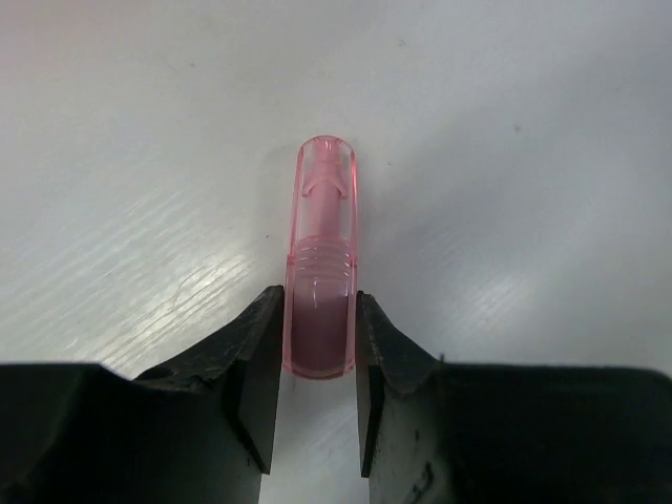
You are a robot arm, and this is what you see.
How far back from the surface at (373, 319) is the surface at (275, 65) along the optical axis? 60 mm
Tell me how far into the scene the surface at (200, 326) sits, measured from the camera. 164 mm
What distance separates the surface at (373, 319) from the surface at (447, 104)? 115 mm
